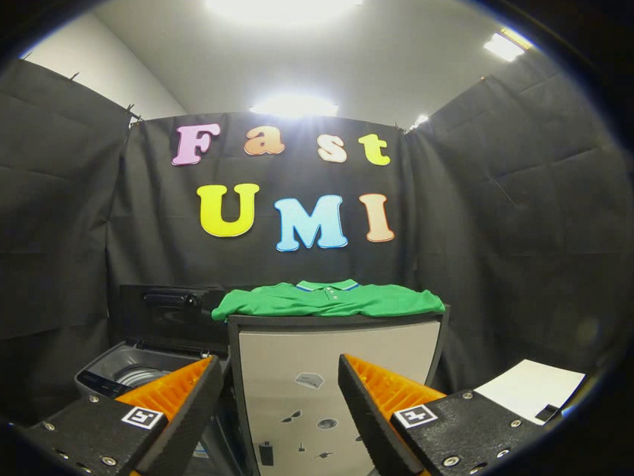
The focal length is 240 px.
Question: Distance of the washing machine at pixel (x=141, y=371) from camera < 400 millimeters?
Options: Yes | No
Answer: No

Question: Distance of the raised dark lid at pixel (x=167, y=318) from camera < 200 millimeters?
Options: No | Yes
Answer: No

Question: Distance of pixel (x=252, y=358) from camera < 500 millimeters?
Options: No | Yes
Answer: Yes

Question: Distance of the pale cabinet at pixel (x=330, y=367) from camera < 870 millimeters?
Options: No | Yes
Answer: Yes

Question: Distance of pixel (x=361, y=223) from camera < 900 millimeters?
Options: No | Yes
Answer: No

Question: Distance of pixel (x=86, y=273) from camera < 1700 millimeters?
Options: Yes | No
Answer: Yes

